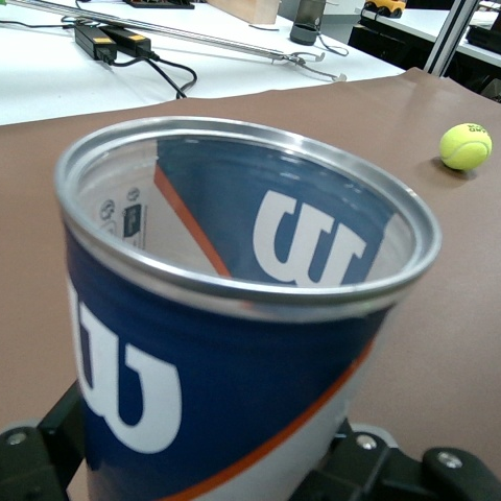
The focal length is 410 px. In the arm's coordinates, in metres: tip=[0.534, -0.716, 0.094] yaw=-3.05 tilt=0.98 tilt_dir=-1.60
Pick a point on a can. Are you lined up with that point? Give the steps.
Can: at (243, 256)
Spot straight below the gripper: (182, 497)
Offset right in the picture ≈ 0.007 m
Offset up in the picture ≈ 0.035 m
Picture right, in the arm's axes = (cos(yaw), sin(yaw)) = (cos(-3.05), sin(-3.05)) = (-0.996, -0.091)
Picture up, in the arm's axes = (-sin(yaw), cos(yaw)) = (0.091, -0.996)
Move = offset right × picture right + offset up × picture up = 0.007 × (-0.996, -0.091) + 0.035 × (0.091, -0.996) = (-0.004, -0.035) m
Goal = tip + move = (0.534, -0.716) + (-0.004, -0.035) = (0.530, -0.751) m
Distance to move = √((-0.004)² + (-0.035)²) = 0.035 m
Lined up (within 0.02 m)? 0.035 ≥ 0.02, so no
